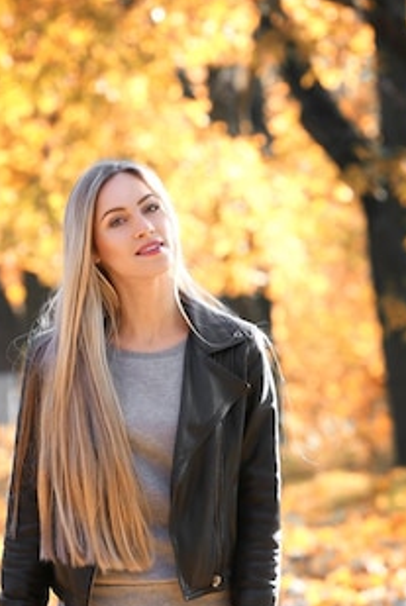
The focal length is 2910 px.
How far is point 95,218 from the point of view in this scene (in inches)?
276

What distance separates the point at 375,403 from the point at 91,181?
129 ft

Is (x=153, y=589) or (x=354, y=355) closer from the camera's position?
(x=153, y=589)

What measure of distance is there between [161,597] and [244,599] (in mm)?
202

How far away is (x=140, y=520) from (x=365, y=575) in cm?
1229

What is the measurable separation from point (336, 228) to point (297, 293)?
125 cm

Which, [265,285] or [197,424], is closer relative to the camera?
[197,424]

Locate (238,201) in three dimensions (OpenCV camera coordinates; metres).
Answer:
(0.38, -1.09, 31.01)

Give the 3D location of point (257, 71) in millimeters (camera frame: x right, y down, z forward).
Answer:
(513, -2162, 27134)

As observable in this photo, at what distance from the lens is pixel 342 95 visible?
41.9 metres

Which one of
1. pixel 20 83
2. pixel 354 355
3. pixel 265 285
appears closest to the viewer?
pixel 20 83

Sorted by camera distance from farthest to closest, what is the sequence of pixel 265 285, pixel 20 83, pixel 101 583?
pixel 265 285 > pixel 20 83 > pixel 101 583

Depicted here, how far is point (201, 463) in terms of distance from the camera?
22.0 ft

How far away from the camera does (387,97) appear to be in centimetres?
3110

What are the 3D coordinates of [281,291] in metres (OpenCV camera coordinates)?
(1.00, -0.15, 37.13)

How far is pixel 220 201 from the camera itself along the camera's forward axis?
3085cm

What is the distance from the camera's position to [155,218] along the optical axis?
7.03 metres

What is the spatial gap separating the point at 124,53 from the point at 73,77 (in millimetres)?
845

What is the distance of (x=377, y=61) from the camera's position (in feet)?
96.1

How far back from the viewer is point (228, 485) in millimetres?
6776

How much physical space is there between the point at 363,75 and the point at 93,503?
32.3m

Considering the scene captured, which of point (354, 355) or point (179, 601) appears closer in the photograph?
point (179, 601)

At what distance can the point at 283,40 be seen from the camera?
25.2 m
